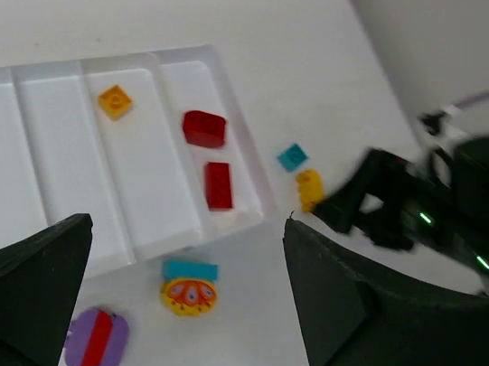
**How much reach is still needed along the approach axis to get level with the yellow brick @ (115,101)?
(1) 11.7 inches
(2) 20.7 inches**
1

**Tell me whether the yellow brick @ (115,101) is left or right of the end effector.
(1) right
(2) left**
2

